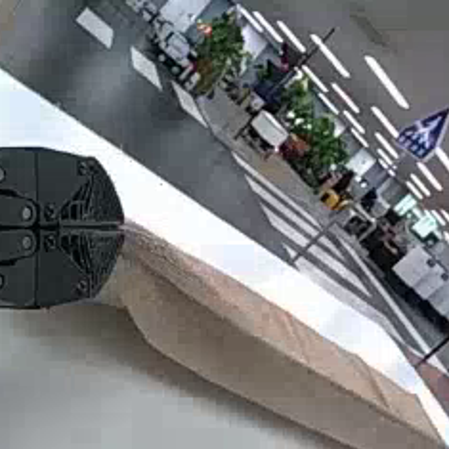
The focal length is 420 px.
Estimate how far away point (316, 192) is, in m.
8.071
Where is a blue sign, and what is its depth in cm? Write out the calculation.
Position in the image: (423, 134)
Edges: (410, 152), (436, 112)
Span in pixels = √((436 − 410)² + (152 − 112)²) = 48 px
True span ≈ 42.4 cm
Distance from the camera = focal length × true span / span in pixels = 420 × 42.4 / 48 = 371.0 cm
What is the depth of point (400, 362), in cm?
97.0
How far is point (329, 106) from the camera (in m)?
7.923
